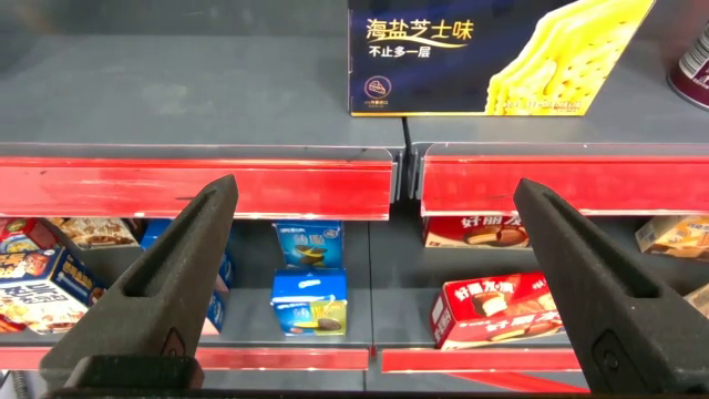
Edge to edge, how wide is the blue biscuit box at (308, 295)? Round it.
4 inches
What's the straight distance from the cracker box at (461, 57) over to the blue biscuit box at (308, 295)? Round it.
14 inches
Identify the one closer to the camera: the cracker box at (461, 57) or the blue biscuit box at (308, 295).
the cracker box
